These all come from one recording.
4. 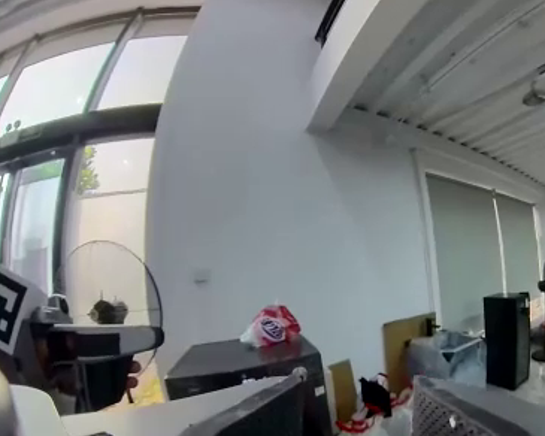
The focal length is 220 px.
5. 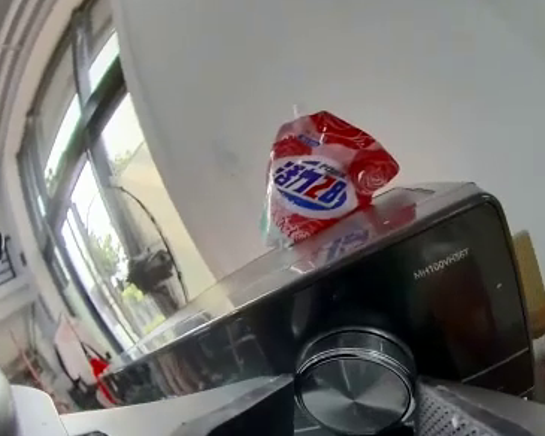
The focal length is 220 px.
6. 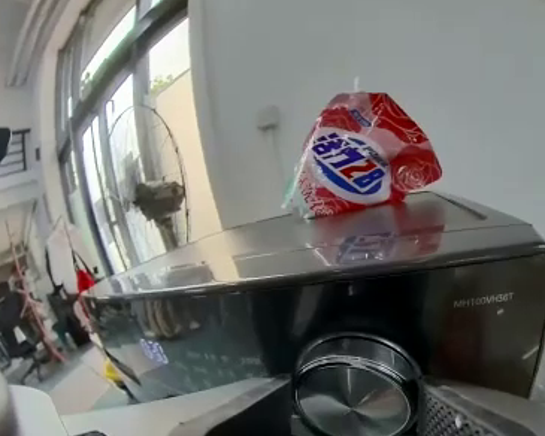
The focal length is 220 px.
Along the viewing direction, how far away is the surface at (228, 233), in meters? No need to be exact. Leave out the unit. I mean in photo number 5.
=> 1.1
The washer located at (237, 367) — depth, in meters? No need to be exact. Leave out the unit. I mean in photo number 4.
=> 0.7
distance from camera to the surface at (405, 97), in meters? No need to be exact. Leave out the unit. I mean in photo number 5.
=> 0.7
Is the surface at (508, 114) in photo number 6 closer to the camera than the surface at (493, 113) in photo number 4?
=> Yes.
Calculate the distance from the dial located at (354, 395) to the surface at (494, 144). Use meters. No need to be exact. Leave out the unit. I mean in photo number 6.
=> 0.9
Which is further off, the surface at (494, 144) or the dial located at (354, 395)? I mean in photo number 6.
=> surface at (494, 144)
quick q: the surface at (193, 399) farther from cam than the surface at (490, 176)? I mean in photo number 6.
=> No.
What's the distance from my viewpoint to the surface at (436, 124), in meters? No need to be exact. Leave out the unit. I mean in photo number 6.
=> 0.6
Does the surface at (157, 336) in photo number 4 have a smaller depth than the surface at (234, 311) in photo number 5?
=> No.
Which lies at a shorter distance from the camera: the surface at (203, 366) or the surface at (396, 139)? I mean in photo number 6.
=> surface at (203, 366)
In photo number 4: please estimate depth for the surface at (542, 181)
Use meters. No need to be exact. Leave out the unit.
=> 2.4
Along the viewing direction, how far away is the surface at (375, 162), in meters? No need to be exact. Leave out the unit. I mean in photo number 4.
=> 2.0
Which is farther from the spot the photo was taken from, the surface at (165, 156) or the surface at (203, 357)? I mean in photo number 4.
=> surface at (165, 156)
